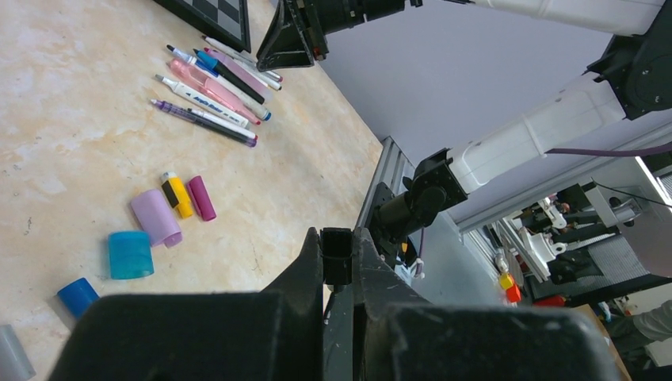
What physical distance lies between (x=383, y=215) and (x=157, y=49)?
1.204 ft

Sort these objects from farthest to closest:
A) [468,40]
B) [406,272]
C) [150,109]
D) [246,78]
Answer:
[468,40]
[406,272]
[246,78]
[150,109]

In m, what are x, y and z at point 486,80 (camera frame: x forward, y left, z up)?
(0.696, -0.295, 0.224)

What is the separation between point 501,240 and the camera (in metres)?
1.223

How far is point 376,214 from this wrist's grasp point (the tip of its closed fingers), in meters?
0.398

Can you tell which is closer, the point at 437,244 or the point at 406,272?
the point at 406,272

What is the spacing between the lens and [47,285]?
20.1 cm

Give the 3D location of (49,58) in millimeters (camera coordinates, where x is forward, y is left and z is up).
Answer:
(269, 232, 105)

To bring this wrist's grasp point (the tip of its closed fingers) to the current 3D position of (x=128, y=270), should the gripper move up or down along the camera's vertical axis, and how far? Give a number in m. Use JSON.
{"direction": "down", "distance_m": 0.034}

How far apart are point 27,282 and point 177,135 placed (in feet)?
0.567

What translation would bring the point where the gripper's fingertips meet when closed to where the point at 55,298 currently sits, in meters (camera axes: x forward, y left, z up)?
(0.051, 0.170, -0.045)

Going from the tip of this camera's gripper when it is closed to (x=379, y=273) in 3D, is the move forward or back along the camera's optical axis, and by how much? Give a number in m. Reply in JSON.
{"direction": "back", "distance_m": 0.056}

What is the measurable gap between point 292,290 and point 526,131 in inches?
16.88

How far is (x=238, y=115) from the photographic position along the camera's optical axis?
400mm

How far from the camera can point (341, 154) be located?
58.6 centimetres

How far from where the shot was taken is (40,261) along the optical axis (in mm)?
204

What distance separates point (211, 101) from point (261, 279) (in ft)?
0.659

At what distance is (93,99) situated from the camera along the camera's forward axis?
0.920 feet

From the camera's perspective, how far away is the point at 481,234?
40.07 inches

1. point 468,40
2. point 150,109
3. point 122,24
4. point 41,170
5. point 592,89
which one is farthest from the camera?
point 468,40

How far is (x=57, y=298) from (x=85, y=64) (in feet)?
0.657

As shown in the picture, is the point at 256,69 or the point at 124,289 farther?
the point at 256,69

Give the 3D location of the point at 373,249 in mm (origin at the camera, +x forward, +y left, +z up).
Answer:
(115, -11, -20)

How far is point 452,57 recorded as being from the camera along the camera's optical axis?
0.689 m

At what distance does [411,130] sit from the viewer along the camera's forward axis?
30.88 inches

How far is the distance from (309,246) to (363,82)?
0.689 metres

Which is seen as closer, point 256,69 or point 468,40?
point 256,69
